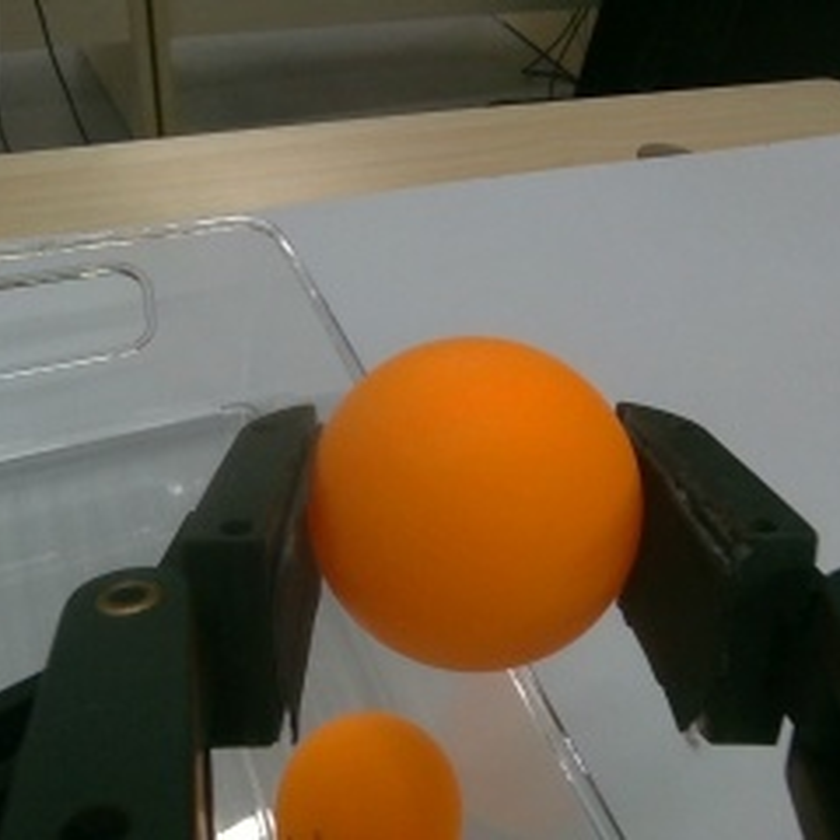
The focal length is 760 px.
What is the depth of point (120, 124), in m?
1.566
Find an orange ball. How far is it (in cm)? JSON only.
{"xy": [477, 505], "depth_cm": 7.1}
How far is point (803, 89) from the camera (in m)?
0.582
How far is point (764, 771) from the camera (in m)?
0.210
